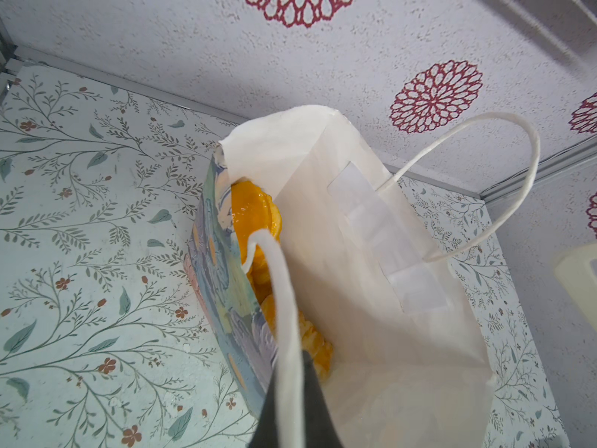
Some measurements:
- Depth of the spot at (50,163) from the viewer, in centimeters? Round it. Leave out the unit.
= 33
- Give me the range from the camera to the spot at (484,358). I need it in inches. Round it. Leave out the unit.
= 7
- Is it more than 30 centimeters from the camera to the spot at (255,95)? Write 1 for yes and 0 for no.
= 1
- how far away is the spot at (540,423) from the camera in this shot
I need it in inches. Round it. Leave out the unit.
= 22
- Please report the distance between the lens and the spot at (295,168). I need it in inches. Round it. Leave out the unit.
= 10
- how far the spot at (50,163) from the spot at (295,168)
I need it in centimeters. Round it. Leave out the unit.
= 34
